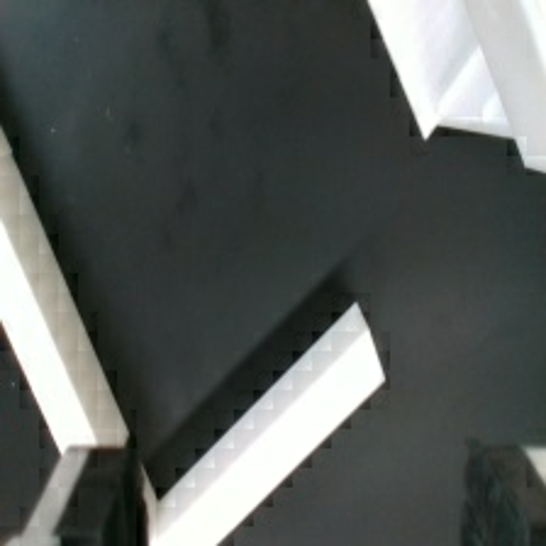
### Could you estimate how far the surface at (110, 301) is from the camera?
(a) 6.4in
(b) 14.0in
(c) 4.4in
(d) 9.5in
d

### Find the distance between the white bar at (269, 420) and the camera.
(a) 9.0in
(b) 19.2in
a

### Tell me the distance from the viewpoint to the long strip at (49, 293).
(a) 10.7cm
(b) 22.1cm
b

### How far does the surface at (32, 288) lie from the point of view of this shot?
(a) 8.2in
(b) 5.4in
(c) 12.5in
a

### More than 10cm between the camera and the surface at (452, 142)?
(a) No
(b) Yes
b

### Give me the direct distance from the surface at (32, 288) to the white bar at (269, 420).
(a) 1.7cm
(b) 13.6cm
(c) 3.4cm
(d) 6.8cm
b

